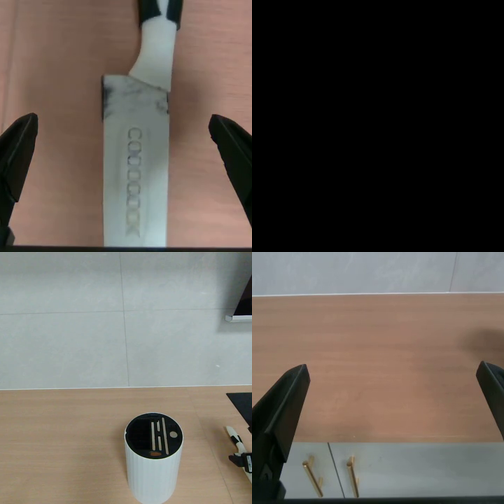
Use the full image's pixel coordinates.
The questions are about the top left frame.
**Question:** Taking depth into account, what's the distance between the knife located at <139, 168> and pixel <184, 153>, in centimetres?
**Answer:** 3.6 centimetres.

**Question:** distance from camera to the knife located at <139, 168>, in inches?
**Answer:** 5.7 inches.

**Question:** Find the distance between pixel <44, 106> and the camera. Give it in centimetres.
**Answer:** 15.5 centimetres.

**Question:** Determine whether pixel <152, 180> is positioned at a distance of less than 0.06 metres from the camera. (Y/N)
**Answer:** N.

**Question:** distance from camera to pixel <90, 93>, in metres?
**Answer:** 0.157 metres.

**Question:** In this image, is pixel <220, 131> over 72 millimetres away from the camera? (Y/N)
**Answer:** Y.

